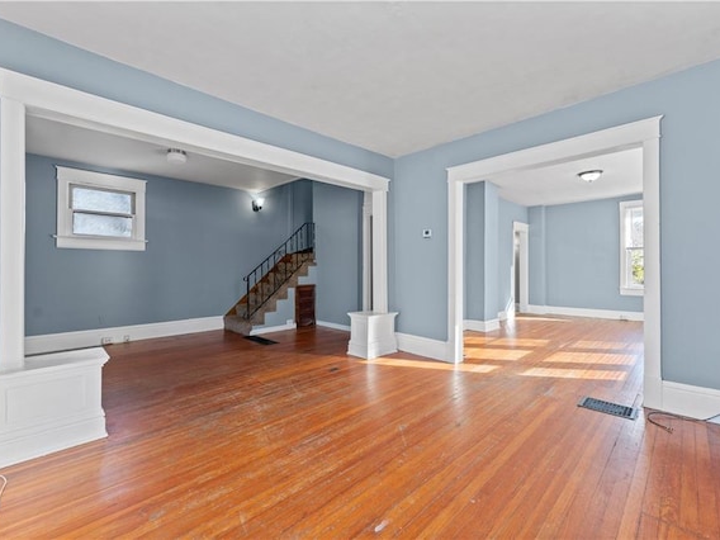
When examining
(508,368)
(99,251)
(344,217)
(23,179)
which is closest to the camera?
(23,179)

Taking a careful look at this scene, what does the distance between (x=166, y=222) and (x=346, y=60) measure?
15.9 ft

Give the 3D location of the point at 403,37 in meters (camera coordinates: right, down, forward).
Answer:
(0.30, -1.59, 2.38)

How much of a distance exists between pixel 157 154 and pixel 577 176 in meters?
6.84

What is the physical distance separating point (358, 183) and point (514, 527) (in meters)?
3.78

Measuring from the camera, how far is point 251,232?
7.24 metres

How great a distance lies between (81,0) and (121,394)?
3063 millimetres

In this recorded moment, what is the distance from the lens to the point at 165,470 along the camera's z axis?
6.58 ft

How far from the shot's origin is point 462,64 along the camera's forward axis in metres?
2.71

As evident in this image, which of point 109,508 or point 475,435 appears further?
point 475,435

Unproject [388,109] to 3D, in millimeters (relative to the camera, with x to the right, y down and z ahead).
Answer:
(280, -1599, 3468)

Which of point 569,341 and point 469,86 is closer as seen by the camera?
point 469,86

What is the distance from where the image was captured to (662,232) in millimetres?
2952

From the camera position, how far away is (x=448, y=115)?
363cm

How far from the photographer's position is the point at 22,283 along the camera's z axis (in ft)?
7.20

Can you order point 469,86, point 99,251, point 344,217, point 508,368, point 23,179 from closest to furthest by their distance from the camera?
point 23,179
point 469,86
point 508,368
point 99,251
point 344,217

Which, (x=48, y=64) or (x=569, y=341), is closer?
(x=48, y=64)

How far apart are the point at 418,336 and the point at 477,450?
247 centimetres

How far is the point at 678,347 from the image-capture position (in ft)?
9.49

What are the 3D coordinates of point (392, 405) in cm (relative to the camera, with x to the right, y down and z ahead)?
(27, 116, 299)

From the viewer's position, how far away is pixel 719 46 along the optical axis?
2.56 metres

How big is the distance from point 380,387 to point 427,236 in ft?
6.95

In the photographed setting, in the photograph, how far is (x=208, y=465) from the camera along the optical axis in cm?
207
